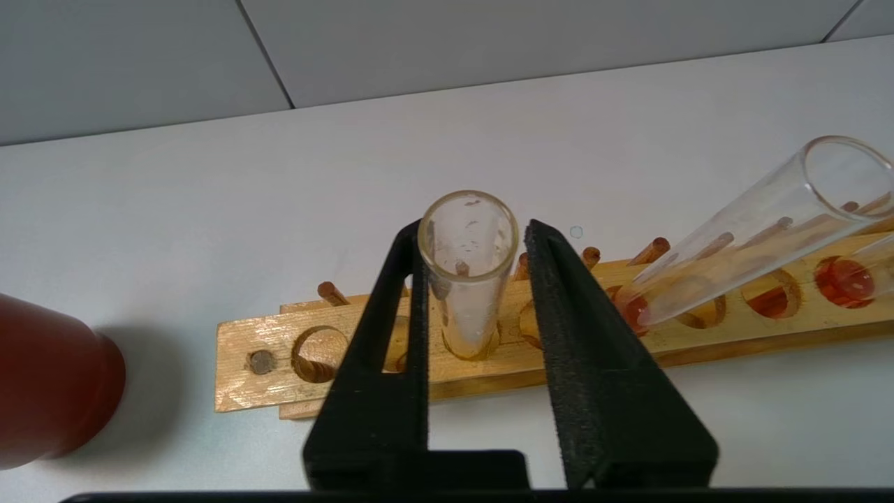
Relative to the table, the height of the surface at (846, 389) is 0.0 cm.
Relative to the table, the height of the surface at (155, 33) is 7.9 cm.
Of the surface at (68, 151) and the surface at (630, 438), the surface at (68, 151) is lower.
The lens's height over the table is 26.6 cm.
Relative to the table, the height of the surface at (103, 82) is 4.8 cm.
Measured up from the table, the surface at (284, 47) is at 5.7 cm.
